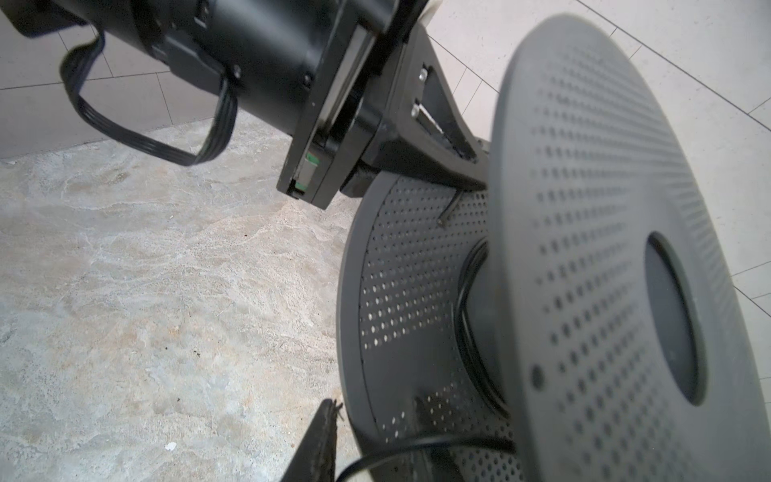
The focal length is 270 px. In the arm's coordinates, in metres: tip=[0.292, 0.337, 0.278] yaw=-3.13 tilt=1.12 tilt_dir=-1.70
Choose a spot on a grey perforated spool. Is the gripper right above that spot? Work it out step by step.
Grey perforated spool: pixel (402, 260)
Going straight down, the gripper lands at: (368, 414)
Error right in the image ≈ 0.012 m
Error up in the image ≈ 0.056 m
Image right, in the arm's axes = (cos(yaw), sin(yaw)) = (cos(-3.13), sin(-3.13)) = (-1.000, -0.012)
Image up, in the arm's axes = (-sin(yaw), cos(yaw)) = (0.012, -1.000)
Move = error right · image right + error up · image up = 0.012 · (-1.000, -0.012) + 0.056 · (0.012, -1.000) = (-0.011, -0.056) m
Goal = tip + move = (0.292, 0.337) + (-0.011, -0.056) = (0.281, 0.281) m
Length of the move = √((-0.011)² + (-0.056)²) = 0.057 m
Lined up (within 0.02 m)? 0.057 ≥ 0.02, so no
